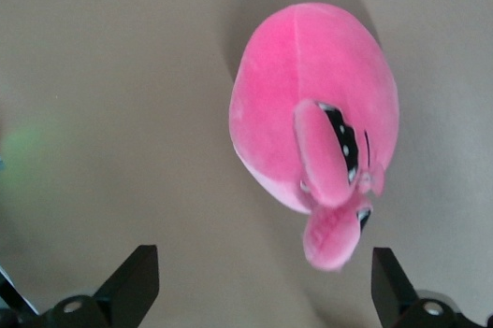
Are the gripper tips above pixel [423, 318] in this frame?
yes
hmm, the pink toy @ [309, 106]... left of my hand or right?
right
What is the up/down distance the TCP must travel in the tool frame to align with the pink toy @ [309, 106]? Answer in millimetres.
74 up
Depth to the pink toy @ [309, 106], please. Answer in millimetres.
203
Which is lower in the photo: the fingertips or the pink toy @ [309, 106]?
the fingertips
